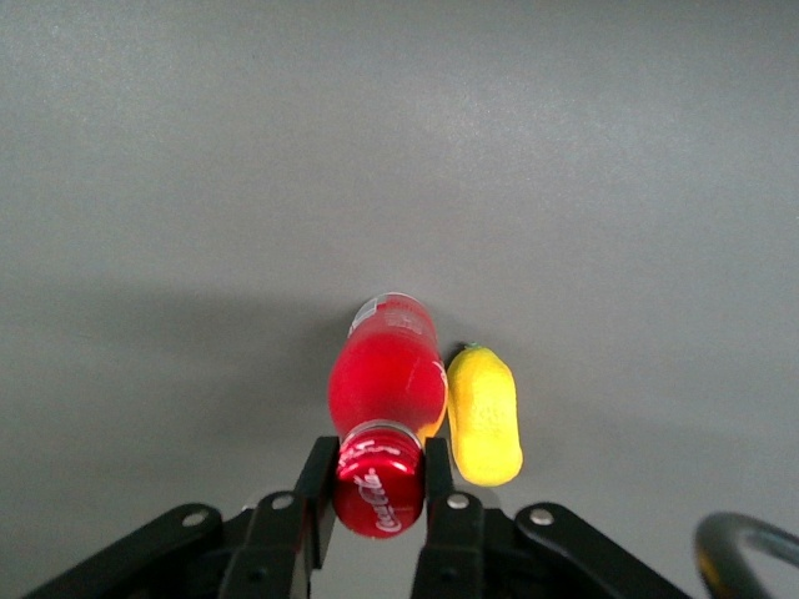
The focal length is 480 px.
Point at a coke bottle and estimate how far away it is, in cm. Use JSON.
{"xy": [387, 392], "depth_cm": 16.2}
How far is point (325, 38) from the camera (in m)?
0.273
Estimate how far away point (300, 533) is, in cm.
10.1
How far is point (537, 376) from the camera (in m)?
0.314
